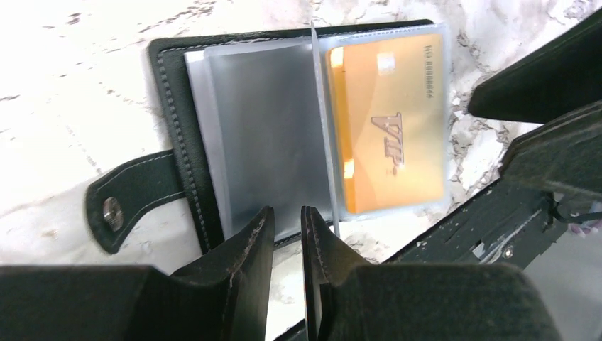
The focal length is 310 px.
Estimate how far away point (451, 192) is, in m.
0.236
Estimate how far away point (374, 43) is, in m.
0.146
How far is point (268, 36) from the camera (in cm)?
13.7
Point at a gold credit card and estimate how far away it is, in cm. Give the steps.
Position in the image: (385, 72)
Endpoints: (383, 41), (403, 205)
Size in pixels = √((403 - 383)² + (205 - 41)²) = 165 px
True size ≈ 8.7 cm
Distance = focal length · true size / size in pixels = 310 · 8.7 / 165 = 16.3 cm
